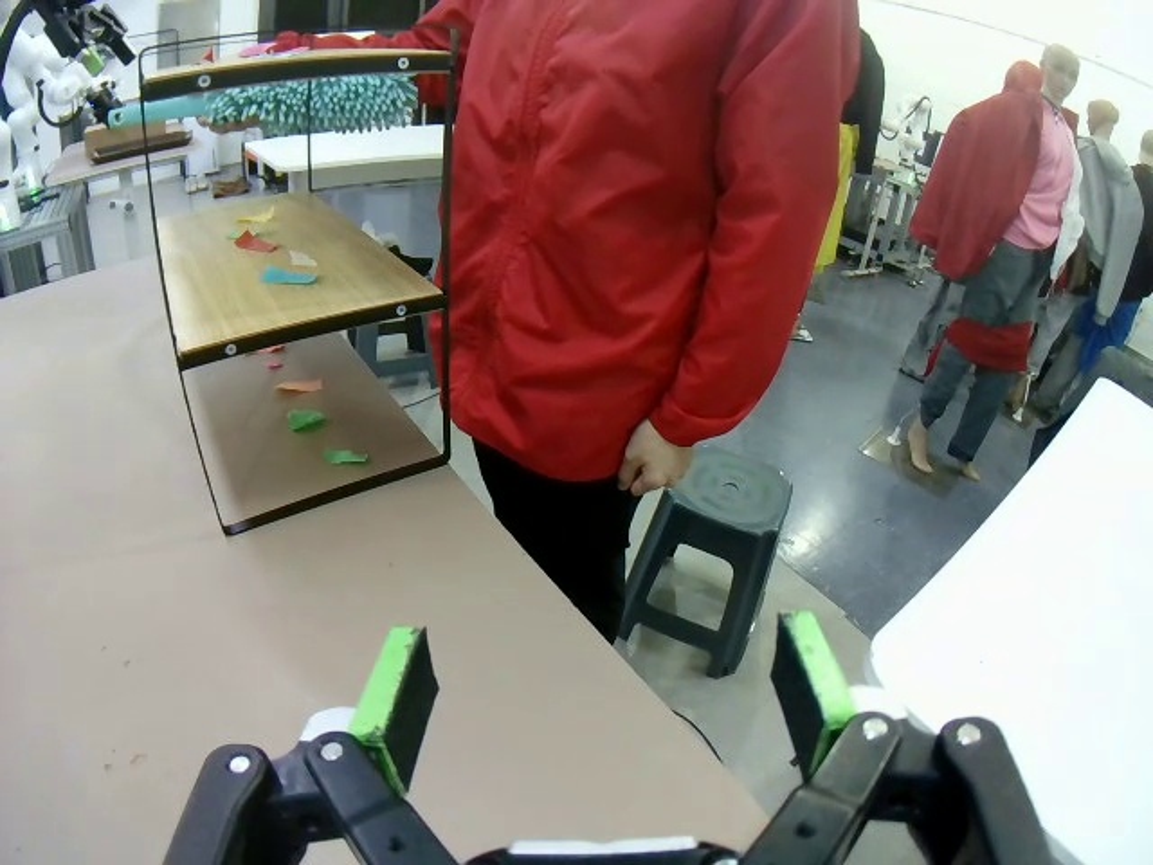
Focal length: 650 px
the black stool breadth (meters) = 0.27
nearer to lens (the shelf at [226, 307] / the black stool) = shelf
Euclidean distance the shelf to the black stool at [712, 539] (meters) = 1.03
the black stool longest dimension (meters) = 0.42
